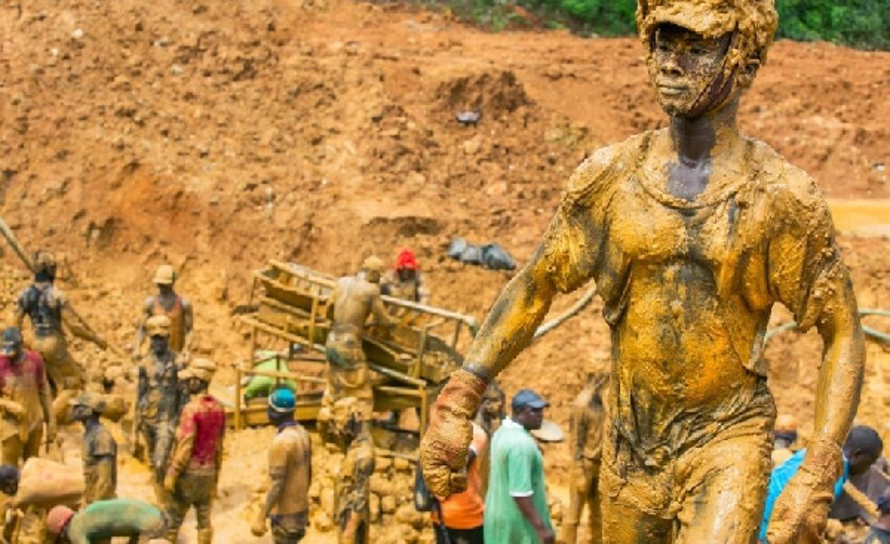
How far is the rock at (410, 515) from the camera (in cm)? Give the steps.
Opposite edges: (395, 512), (426, 521)
Real size ≈ 28.6 cm
Size in the image = √((426 - 395)² + (521 - 512)²) = 32 px
Focal length ≈ 1650 px
Distance from the camera = focal length · real size / size in the image = 1650 · 28.6 / 32 = 1474.7 cm
